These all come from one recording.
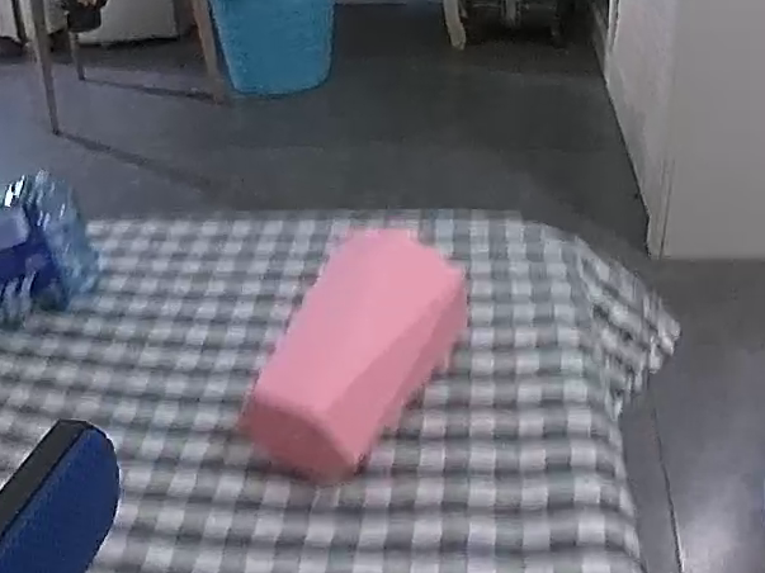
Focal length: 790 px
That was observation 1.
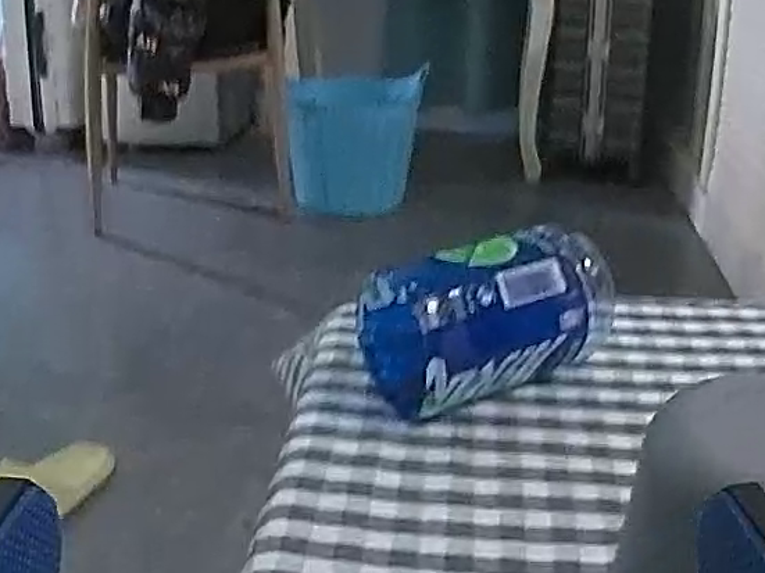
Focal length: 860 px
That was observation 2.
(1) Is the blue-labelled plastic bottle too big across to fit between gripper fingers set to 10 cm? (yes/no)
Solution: no
